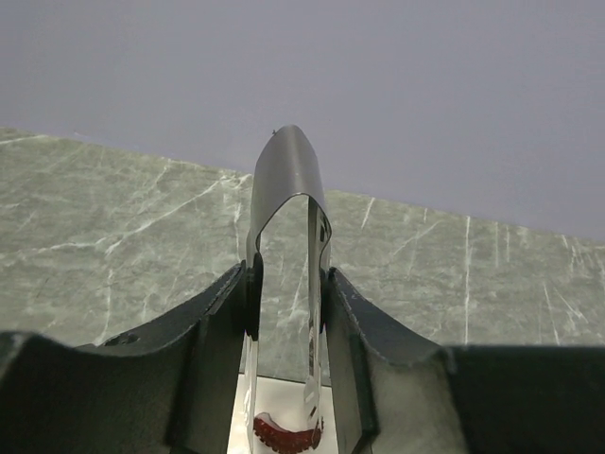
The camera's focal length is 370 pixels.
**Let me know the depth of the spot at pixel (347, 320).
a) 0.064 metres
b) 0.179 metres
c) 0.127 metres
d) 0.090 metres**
d

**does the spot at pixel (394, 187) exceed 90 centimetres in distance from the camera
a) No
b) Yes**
a

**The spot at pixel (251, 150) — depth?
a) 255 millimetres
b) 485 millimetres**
b

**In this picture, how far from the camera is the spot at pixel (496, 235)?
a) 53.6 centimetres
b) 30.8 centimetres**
a

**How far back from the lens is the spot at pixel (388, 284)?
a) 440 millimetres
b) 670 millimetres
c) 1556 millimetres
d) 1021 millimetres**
a

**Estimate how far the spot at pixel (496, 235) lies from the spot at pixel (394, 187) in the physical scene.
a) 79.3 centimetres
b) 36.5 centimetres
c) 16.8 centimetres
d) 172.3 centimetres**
c

